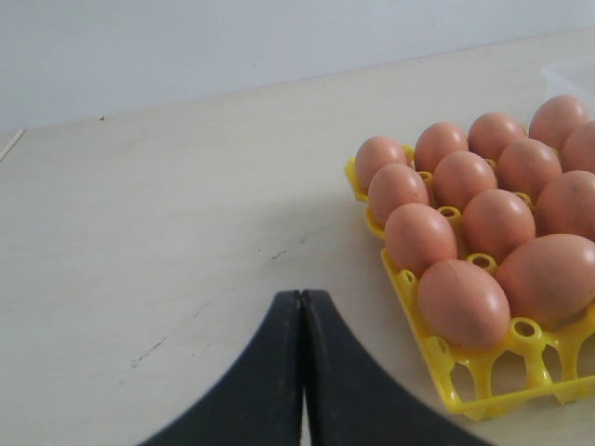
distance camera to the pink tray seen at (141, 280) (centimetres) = pink tray not visible
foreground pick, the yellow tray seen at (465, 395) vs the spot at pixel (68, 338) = yellow tray seen at (465, 395)
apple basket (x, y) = no apple basket visible
